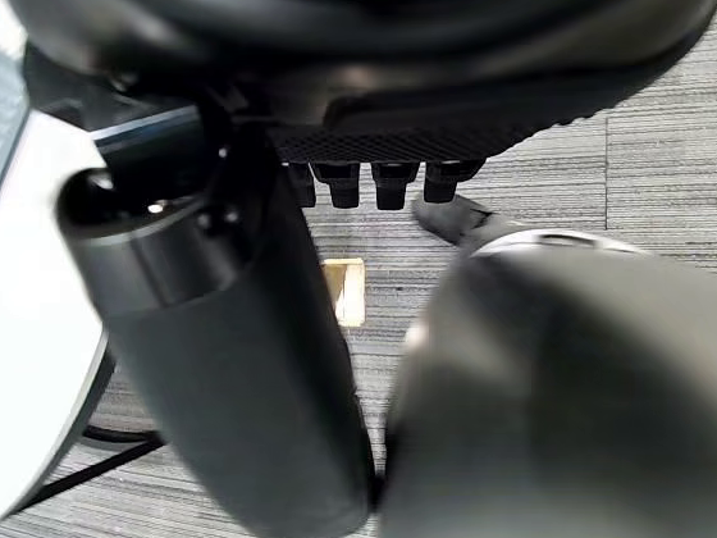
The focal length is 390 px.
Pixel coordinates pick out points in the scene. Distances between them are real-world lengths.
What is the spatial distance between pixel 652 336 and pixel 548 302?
2.4cm

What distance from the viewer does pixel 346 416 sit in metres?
0.07

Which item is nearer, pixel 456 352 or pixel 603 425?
pixel 603 425

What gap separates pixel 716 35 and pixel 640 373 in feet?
2.51

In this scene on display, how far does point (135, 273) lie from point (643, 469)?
0.08 m

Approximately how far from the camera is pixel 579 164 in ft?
1.94

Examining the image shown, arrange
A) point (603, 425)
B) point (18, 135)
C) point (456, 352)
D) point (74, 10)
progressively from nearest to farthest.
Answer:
point (74, 10)
point (603, 425)
point (456, 352)
point (18, 135)

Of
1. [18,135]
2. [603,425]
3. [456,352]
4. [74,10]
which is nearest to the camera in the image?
[74,10]

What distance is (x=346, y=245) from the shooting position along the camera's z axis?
675mm

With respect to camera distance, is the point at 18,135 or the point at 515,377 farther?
the point at 18,135

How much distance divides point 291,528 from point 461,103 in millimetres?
82

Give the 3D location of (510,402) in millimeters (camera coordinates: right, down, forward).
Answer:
(32, 28, 80)

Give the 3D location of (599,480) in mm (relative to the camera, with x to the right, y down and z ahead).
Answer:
(40, 35, 62)

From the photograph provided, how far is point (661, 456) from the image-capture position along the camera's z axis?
0.203ft

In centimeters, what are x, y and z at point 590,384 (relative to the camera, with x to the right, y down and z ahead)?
(4.9, 2.4, 8.0)

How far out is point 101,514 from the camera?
778mm

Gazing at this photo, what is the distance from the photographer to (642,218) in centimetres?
56.0

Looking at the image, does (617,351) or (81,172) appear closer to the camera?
(81,172)

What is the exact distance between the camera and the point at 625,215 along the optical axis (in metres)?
0.57

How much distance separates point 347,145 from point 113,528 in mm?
1011

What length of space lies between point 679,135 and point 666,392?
672 millimetres

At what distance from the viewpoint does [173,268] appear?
0.05m

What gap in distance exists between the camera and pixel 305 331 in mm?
58
